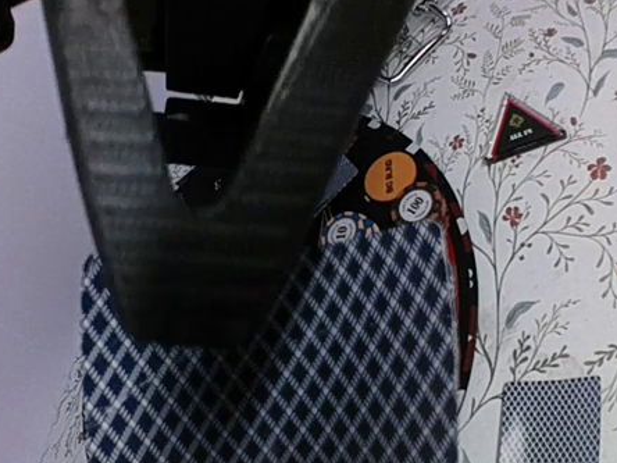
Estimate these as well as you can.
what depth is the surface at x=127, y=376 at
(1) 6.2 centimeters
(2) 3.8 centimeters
(1)
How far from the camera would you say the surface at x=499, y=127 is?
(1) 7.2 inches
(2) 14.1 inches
(2)
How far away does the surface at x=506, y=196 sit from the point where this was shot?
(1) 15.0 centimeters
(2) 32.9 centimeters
(2)
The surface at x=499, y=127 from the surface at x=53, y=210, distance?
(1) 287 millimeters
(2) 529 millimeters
(2)
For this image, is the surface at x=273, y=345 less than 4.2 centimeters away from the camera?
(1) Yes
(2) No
(2)
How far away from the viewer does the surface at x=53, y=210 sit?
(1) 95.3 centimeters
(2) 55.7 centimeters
(2)
